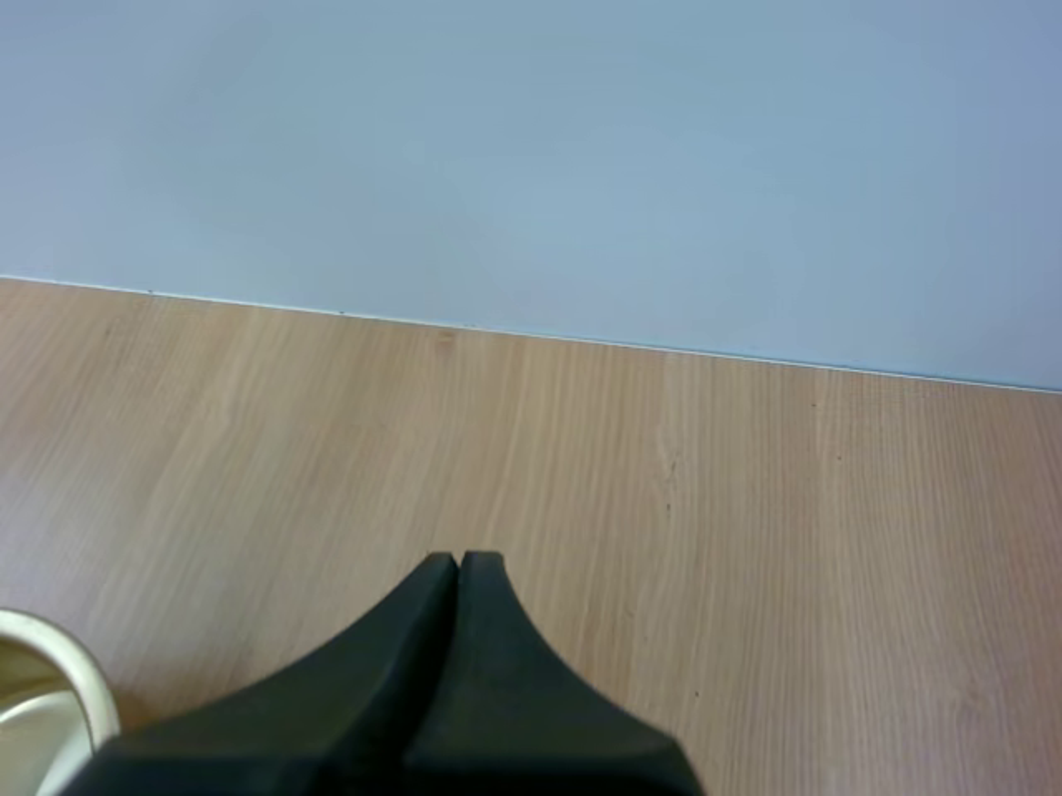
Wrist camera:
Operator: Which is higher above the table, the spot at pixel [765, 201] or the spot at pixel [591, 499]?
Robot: spot at pixel [765, 201]
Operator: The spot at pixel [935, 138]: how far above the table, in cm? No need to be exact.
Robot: 15
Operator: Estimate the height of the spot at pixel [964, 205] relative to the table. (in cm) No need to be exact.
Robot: 12
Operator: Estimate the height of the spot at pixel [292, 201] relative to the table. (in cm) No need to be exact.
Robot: 10
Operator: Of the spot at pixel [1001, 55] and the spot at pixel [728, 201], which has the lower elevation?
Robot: spot at pixel [728, 201]
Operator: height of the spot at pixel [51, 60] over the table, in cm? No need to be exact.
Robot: 17
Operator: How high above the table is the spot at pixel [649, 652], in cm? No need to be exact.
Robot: 0
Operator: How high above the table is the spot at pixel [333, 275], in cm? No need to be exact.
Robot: 4
